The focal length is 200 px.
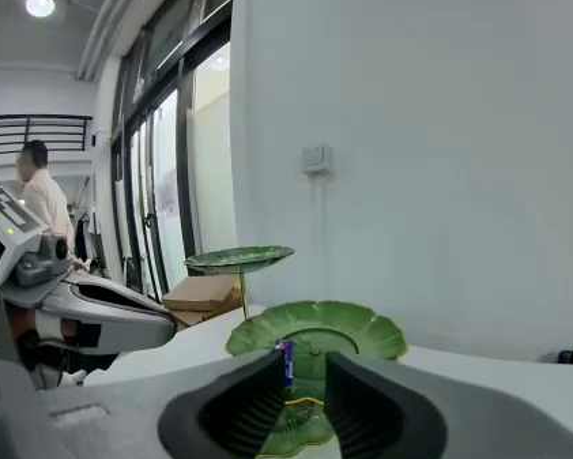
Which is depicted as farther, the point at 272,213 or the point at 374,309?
the point at 272,213

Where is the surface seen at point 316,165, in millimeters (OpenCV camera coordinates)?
(89, -194, 610)

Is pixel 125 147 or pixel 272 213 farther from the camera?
pixel 125 147

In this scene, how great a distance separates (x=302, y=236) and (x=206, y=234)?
111.1 cm

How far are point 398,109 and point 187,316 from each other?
0.973 m

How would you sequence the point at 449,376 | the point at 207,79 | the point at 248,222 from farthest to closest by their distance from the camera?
1. the point at 207,79
2. the point at 248,222
3. the point at 449,376

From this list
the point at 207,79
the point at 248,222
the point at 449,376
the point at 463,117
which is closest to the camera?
the point at 449,376

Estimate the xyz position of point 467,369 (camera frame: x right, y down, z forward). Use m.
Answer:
(0.364, 0.275, 0.269)

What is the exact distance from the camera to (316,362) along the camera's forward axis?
0.197 metres

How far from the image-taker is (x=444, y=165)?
1.416ft

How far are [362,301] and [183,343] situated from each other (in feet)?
1.799

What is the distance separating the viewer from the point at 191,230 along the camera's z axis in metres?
1.611

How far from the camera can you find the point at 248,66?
2.467 feet

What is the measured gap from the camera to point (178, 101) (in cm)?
151.5

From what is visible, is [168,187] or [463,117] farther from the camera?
[168,187]

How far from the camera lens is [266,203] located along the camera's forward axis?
75.1 centimetres

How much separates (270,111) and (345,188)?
16.05 inches

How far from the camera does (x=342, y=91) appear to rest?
566 mm

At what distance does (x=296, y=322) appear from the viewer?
282 millimetres

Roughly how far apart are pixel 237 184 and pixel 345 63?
22.27 inches

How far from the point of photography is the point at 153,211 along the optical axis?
203.0cm

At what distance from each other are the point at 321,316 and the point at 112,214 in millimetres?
4092

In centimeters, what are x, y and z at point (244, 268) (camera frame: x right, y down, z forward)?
(-5.8, 5.3, 27.5)
